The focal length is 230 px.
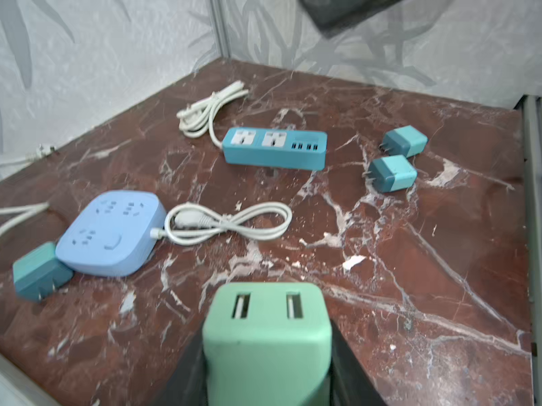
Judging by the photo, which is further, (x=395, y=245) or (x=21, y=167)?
(x=21, y=167)

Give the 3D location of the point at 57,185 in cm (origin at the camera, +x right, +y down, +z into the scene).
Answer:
(-34.5, -2.7, 37.3)

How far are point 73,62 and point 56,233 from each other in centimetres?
34.0

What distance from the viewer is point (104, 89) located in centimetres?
50.5

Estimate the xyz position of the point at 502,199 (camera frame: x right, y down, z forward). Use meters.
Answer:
(0.290, -0.004, 0.281)

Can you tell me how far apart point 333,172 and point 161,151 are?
0.979 ft

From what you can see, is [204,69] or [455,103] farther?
[204,69]

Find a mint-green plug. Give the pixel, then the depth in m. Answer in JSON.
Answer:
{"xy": [266, 352], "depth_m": 0.065}

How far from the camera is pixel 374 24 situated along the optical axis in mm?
478

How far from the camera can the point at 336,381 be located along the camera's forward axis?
0.063 m

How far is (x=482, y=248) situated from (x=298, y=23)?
0.580m

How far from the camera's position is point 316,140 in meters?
0.339

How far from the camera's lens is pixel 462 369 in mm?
183

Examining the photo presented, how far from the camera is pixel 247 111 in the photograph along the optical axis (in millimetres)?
467

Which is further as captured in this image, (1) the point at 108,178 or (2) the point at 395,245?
(1) the point at 108,178

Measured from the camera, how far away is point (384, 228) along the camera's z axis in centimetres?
27.1

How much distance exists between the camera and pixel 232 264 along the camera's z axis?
0.850 feet

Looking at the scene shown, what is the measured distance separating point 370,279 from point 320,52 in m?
0.547
